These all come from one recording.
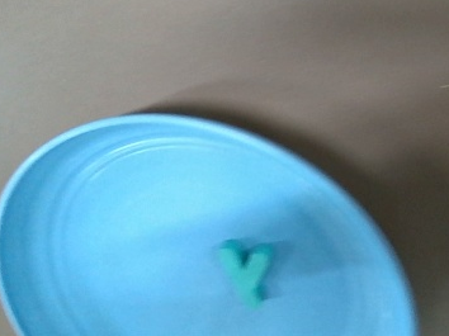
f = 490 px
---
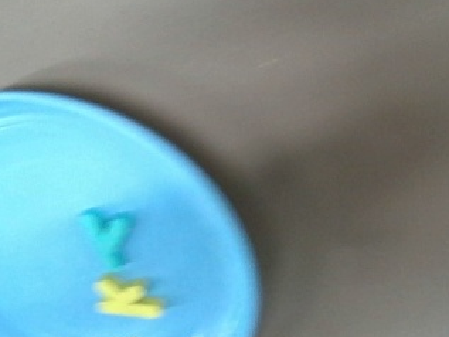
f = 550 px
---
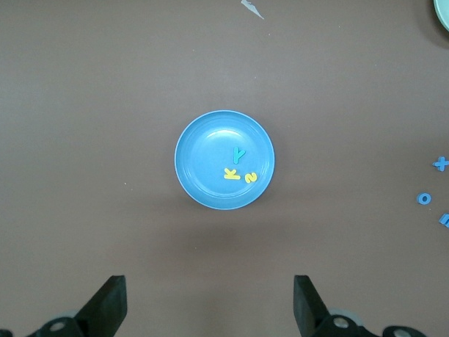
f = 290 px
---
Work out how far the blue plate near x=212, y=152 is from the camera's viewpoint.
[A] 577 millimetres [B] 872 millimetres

A

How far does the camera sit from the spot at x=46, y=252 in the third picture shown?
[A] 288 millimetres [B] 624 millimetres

B

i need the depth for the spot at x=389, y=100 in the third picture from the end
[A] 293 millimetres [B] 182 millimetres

B

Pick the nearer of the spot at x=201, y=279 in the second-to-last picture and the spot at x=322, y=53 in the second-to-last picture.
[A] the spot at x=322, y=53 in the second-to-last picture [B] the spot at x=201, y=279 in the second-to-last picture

A

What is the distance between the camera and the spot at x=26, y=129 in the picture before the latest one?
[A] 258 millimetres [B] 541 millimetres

A

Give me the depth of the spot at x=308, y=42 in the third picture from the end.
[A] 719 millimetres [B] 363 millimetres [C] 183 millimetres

C

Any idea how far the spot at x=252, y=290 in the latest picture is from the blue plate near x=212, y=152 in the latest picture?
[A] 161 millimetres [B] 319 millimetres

B

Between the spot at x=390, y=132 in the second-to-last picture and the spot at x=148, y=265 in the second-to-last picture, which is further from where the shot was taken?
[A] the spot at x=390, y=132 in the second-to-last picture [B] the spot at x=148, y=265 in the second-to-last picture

B

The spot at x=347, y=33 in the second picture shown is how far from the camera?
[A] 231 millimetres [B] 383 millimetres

A

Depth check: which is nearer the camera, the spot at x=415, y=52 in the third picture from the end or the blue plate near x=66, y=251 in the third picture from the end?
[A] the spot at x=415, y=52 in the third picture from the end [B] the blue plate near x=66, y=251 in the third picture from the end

A

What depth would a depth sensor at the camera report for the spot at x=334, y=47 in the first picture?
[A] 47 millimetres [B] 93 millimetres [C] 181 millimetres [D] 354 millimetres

C

